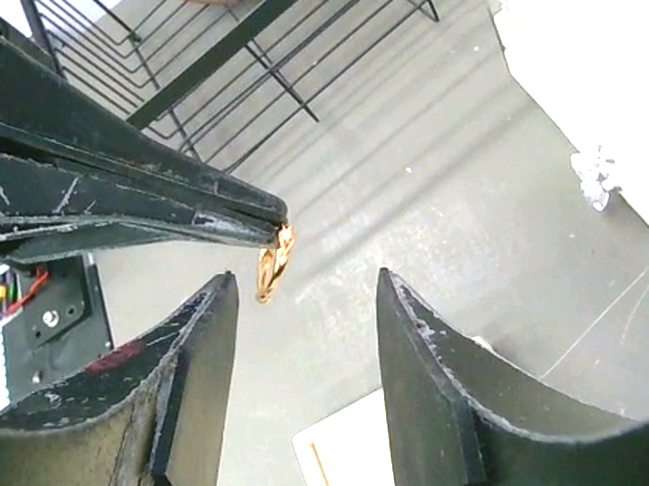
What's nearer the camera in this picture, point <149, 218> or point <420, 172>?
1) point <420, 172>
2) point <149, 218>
2) point <149, 218>
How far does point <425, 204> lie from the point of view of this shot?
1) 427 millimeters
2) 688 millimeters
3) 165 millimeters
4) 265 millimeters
1) 427 millimeters
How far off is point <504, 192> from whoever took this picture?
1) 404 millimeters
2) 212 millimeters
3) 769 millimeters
1) 404 millimeters
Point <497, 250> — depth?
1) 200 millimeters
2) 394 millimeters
2) 394 millimeters
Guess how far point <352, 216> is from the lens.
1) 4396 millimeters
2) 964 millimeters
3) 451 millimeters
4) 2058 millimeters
3) 451 millimeters
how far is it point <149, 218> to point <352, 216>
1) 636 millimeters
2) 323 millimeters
2) 323 millimeters
